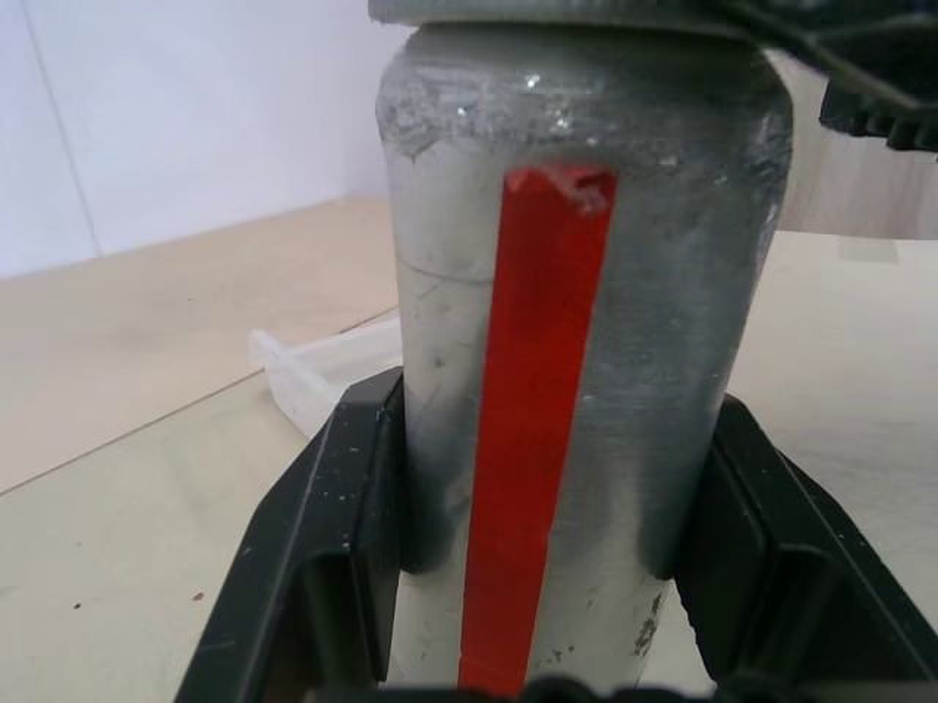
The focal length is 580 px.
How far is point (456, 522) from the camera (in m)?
0.07
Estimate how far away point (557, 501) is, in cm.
6.7
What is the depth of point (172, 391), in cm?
31.3
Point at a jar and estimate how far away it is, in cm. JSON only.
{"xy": [579, 352], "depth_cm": 5.9}
